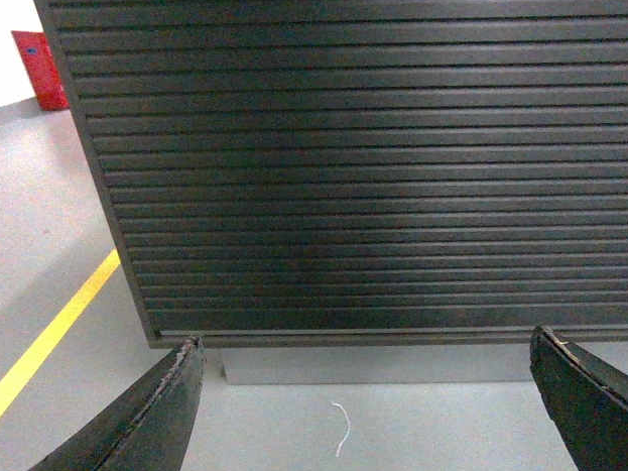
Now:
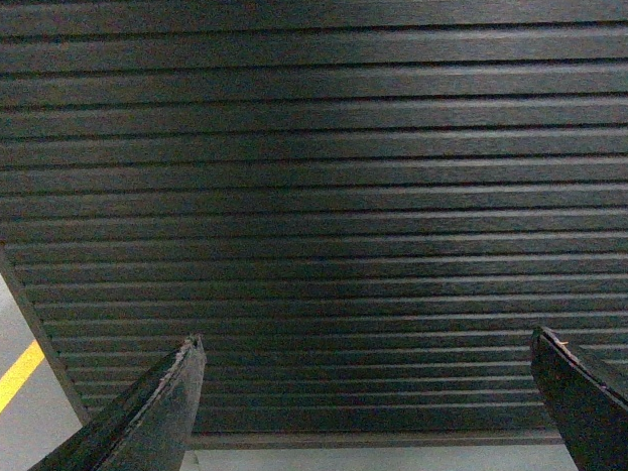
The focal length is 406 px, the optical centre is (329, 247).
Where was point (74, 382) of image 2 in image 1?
[144, 297]
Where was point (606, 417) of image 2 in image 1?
on the gripper
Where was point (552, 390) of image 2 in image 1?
on the gripper
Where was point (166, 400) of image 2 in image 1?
on the gripper
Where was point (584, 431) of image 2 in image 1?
on the gripper
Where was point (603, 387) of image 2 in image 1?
on the gripper
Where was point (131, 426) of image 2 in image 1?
on the gripper
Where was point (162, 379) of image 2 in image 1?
on the gripper
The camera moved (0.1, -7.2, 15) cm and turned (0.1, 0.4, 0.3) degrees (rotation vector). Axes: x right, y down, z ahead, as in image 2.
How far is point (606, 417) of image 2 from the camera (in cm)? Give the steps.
Match in image 1: it moves with the camera, so can't triangulate
Depth: about 7.1 cm
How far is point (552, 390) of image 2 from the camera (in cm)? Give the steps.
Match in image 1: it moves with the camera, so can't triangulate
Depth: about 8.4 cm
